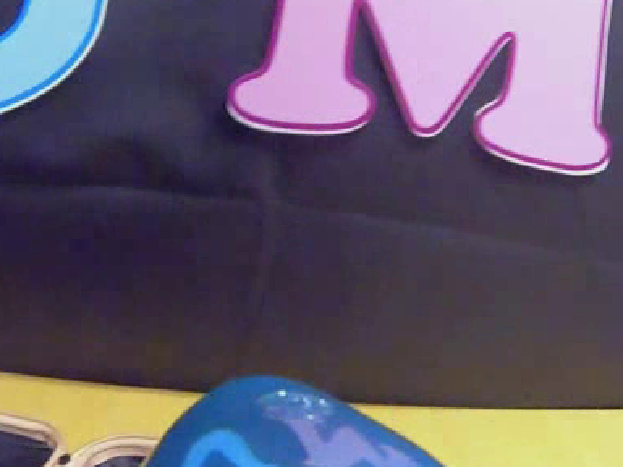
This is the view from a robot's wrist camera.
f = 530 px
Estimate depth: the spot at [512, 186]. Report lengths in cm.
45.0

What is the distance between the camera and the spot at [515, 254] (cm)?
47.5

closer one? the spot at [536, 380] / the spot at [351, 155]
spot at [351, 155]

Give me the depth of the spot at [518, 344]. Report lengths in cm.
50.4

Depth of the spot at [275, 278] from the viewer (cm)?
45.6

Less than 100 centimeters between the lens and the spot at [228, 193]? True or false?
true

